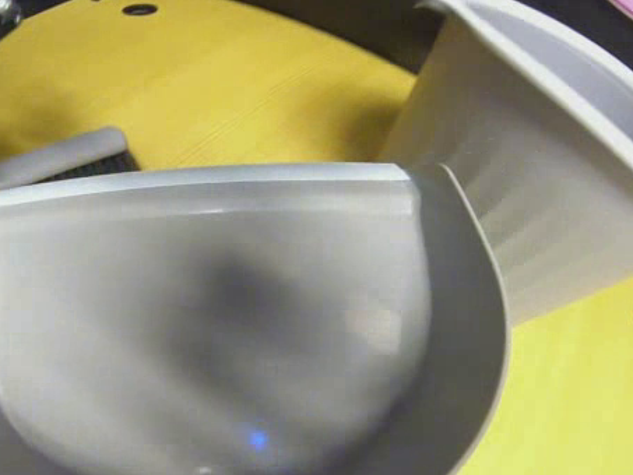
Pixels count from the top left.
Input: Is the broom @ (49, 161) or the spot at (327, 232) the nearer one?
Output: The spot at (327, 232) is nearer.
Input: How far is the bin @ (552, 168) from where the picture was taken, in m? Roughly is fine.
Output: Its depth is about 0.20 m.
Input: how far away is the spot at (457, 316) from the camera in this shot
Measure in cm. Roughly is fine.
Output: The depth is 16 cm.
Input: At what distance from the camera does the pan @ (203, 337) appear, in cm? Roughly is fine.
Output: I'd estimate 15 cm.
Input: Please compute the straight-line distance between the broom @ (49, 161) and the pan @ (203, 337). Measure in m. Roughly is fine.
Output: Around 0.27 m, point to point.
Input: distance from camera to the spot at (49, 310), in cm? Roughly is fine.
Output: Somewhere near 14 cm.
